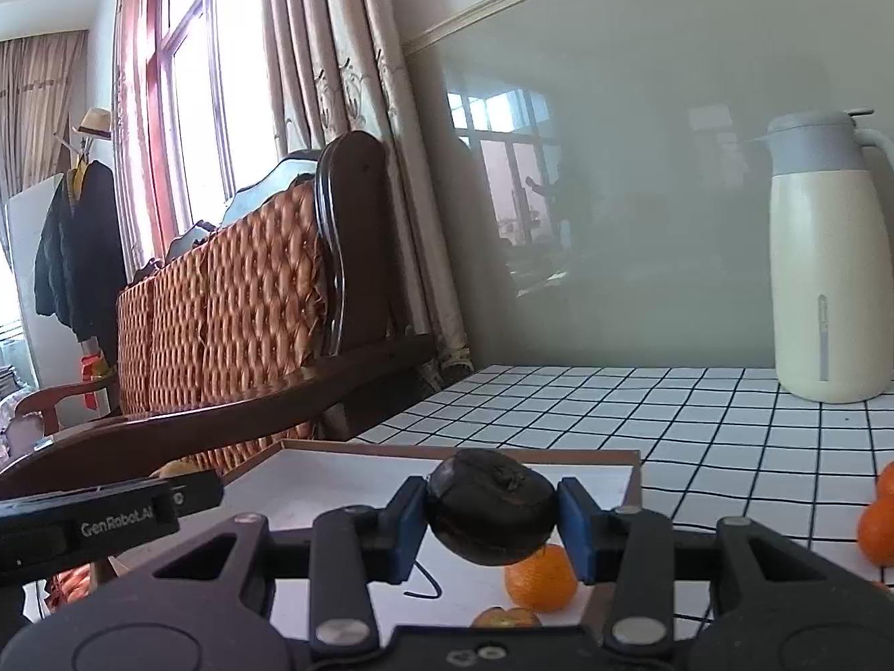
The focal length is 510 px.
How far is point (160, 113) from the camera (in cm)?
158.0
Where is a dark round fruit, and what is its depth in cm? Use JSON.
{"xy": [491, 509], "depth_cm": 12.1}
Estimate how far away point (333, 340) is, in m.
0.705
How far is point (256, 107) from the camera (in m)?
1.170
